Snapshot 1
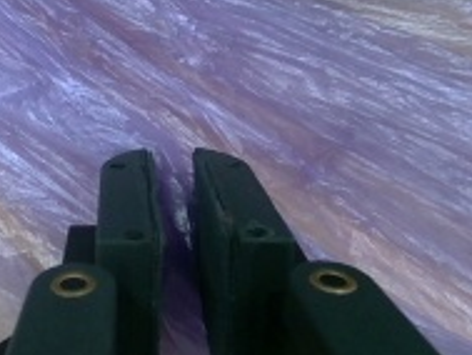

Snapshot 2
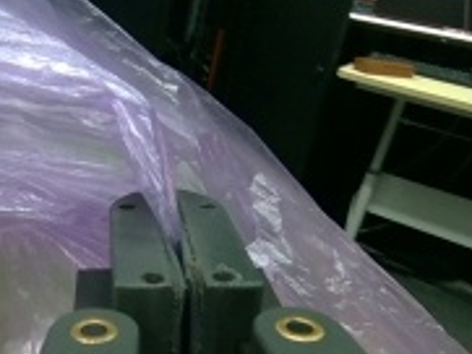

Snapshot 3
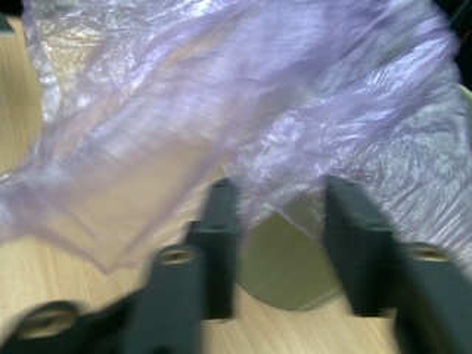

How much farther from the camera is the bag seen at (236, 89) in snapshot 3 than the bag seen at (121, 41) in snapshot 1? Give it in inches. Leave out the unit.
0.8
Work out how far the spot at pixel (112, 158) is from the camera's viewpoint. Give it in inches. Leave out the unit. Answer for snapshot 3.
5.3
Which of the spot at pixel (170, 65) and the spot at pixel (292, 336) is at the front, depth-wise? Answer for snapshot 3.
spot at pixel (170, 65)
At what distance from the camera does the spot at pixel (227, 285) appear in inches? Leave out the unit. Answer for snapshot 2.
3.1
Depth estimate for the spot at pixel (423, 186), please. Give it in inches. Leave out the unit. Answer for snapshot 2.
81.3
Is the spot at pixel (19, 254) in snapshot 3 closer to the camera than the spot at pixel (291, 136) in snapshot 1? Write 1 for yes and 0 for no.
0
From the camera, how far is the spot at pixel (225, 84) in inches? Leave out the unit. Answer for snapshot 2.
83.6
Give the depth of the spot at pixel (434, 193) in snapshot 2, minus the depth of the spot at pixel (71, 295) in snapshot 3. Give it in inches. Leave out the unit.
68.1
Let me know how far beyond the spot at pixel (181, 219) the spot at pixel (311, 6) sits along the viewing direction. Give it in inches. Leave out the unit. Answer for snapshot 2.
65.0
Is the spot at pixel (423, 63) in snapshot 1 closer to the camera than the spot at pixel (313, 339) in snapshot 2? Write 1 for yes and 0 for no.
0
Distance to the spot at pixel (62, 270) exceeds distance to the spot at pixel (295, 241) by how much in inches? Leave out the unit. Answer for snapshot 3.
1.5
